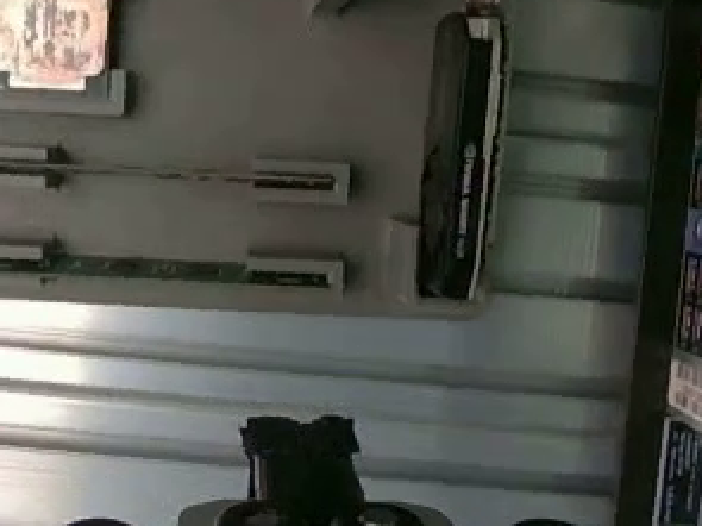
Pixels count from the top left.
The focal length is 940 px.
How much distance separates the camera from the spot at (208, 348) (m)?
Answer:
It's about 0.373 meters away.
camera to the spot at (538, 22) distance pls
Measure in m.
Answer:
It's 0.375 meters away.
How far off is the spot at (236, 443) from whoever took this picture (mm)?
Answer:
379 millimeters or so.
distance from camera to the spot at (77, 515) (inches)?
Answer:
The depth is 14.8 inches.
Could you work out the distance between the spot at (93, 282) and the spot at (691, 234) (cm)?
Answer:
About 22.8 centimeters, straight-line.
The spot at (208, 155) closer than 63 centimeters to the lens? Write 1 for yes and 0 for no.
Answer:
1
